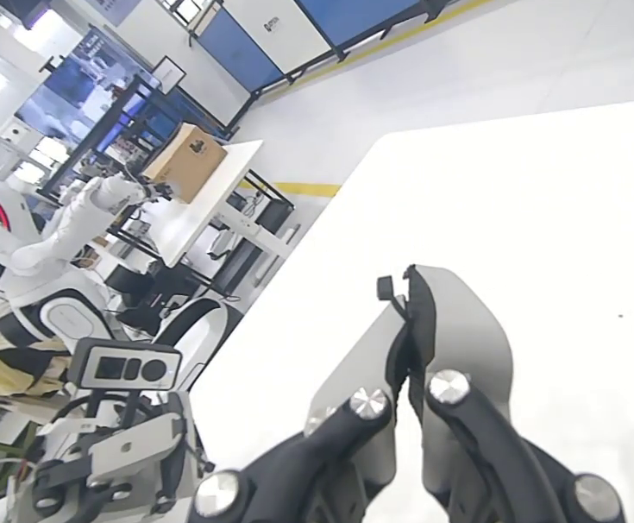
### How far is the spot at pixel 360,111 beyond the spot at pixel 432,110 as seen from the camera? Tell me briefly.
2.5 feet, approximately.

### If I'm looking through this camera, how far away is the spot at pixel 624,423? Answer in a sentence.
I'd estimate 0.6 feet.

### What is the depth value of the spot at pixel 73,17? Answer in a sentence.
I'd estimate 17.0 feet.

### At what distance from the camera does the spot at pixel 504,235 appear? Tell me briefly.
1.2 feet, roughly.

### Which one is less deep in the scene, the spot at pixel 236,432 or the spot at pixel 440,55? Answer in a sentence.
Pretty sure it's the spot at pixel 236,432.

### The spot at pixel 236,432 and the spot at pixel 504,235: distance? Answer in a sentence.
It comes to 1.4 feet.

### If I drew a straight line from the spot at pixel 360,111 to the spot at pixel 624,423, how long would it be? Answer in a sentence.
I get 9.4 feet.

